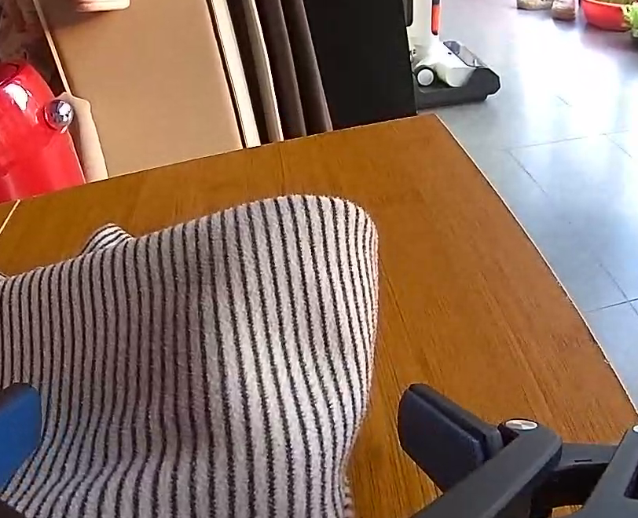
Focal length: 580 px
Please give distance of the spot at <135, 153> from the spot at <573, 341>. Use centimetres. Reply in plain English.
In the real scene, the spot at <135, 153> and the spot at <573, 341> are separated by 72.4 cm, point to point.
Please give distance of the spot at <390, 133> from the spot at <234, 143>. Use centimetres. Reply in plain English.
In the real scene, the spot at <390, 133> and the spot at <234, 143> are separated by 53.6 cm, point to point.
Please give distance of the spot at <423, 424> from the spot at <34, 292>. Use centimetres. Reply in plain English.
In the real scene, the spot at <423, 424> and the spot at <34, 292> are separated by 12.2 cm, point to point.
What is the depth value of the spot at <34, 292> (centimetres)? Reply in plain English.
From where the picture was taken, the spot at <34, 292> is about 16.6 cm away.
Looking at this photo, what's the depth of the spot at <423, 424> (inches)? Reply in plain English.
In camera coordinates, the spot at <423, 424> has a depth of 4.6 in.
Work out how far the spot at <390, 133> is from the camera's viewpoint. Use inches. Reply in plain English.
The z-distance from the camera to the spot at <390, 133> is 13.0 in.
